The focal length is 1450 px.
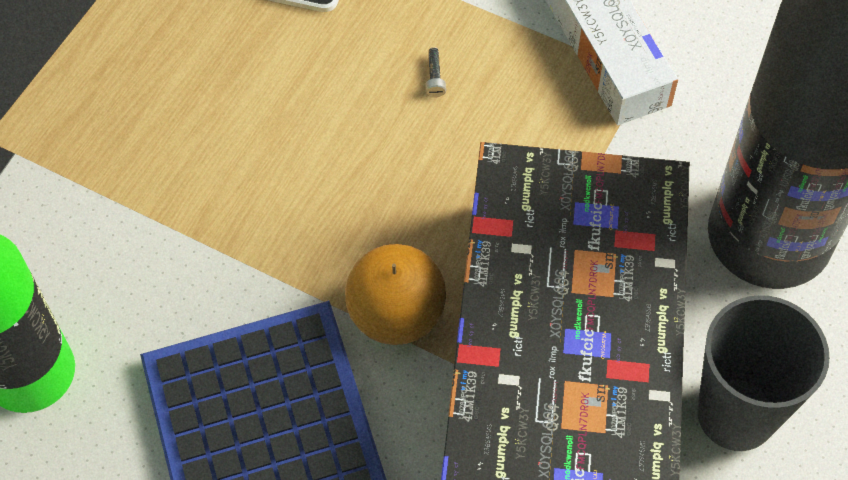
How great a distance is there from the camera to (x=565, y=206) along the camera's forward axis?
92.4cm

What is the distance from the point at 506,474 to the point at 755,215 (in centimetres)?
24.0

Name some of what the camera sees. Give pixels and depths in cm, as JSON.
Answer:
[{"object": "bolt", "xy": [435, 80], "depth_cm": 105.6}]

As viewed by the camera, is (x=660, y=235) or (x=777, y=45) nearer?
(x=777, y=45)

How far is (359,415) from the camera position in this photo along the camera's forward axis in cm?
93.2

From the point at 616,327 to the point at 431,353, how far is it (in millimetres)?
143

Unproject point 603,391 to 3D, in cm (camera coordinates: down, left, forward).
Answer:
(9.0, -10.7, 86.2)

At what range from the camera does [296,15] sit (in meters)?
1.105

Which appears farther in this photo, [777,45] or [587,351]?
[587,351]

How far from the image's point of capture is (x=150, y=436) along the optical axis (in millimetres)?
940

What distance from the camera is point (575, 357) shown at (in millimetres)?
873

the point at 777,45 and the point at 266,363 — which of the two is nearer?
the point at 777,45

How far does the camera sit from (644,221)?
91.9 cm

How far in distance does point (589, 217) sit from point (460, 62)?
0.216 metres

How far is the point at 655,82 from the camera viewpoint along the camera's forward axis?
1.030m

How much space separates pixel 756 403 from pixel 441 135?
325 mm

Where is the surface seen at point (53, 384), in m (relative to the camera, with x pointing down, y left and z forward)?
(0.093, 0.239, 0.935)

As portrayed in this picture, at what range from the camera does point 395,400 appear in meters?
0.951
